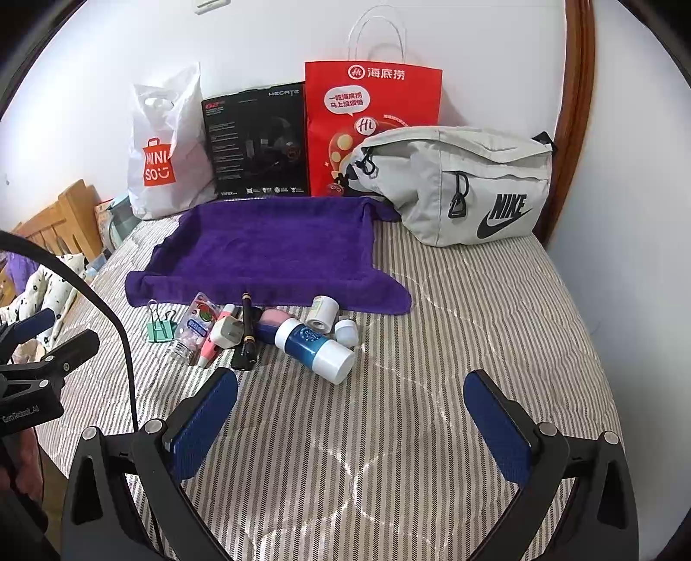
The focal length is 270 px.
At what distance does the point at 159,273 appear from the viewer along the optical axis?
1.058 feet

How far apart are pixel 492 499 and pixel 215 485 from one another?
24.6 cm

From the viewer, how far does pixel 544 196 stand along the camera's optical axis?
37.2 cm

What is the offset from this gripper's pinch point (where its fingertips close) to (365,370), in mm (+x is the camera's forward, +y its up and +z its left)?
(128, -40, -13)

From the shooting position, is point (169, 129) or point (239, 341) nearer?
point (239, 341)

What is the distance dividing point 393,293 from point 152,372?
30.2 cm

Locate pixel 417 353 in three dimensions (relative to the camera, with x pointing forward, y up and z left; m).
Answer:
(0.270, -0.063, -0.070)

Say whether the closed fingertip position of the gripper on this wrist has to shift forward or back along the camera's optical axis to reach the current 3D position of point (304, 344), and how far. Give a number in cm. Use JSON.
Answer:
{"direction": "forward", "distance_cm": 10.9}

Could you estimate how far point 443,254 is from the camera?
38.8cm

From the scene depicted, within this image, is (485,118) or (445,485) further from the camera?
(485,118)

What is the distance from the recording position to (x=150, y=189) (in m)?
0.409

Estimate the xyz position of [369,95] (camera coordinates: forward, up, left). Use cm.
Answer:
(34.1, 32.0, -2.9)

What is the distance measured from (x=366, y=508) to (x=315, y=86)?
54.4 cm

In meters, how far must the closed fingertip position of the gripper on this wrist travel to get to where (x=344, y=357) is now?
0.103

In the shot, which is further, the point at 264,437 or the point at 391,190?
the point at 391,190

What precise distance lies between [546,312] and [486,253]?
0.458 ft

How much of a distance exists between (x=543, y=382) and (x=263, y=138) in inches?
22.92

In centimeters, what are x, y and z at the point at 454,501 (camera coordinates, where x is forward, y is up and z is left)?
(16.1, -17.7, -8.8)

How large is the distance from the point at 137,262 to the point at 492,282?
61.3cm

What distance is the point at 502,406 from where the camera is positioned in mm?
74

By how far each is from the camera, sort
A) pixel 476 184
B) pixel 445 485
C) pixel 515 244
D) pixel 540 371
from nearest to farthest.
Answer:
1. pixel 445 485
2. pixel 540 371
3. pixel 476 184
4. pixel 515 244

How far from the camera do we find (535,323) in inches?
11.58

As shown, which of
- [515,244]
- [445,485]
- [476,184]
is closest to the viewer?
[445,485]

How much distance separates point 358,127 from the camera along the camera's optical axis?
1.254 ft

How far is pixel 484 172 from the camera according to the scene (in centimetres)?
33.3

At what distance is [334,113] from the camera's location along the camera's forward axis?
36.8cm

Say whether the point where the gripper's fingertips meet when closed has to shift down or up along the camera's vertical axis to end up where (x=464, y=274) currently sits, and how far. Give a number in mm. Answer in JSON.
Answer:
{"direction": "up", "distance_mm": 64}
